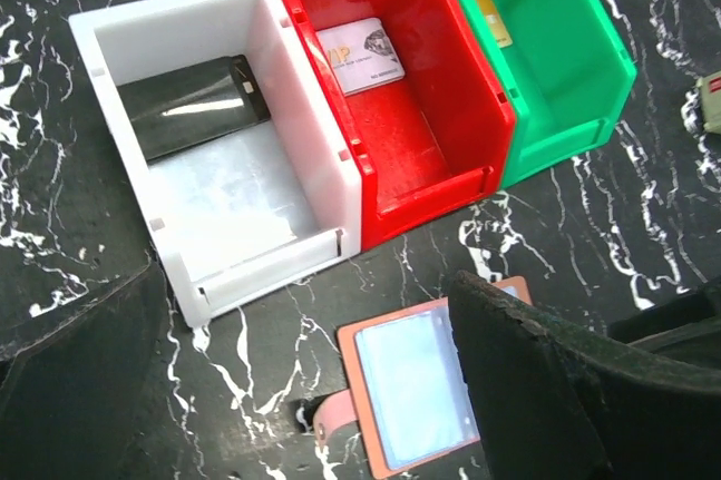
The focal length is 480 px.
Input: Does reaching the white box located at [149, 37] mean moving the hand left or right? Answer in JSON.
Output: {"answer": "left"}
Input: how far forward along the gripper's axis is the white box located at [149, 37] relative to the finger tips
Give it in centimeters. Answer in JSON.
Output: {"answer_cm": 18.3}
